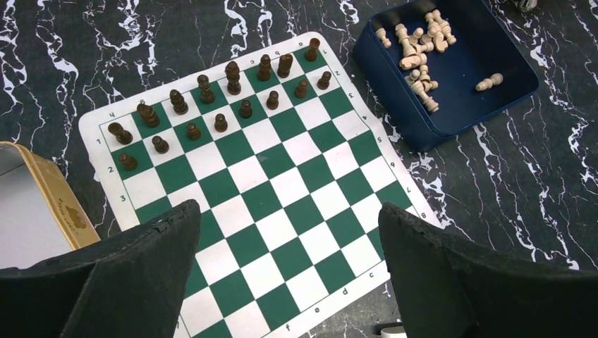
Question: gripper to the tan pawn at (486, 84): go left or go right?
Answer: I'd say right.

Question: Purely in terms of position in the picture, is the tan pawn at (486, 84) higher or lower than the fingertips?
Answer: The tan pawn at (486, 84) is higher in the picture.

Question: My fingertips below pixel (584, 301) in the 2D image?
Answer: No.

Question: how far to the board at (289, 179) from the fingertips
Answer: 21.8 cm.

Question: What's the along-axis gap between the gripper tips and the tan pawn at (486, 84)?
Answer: 29.3 cm more.

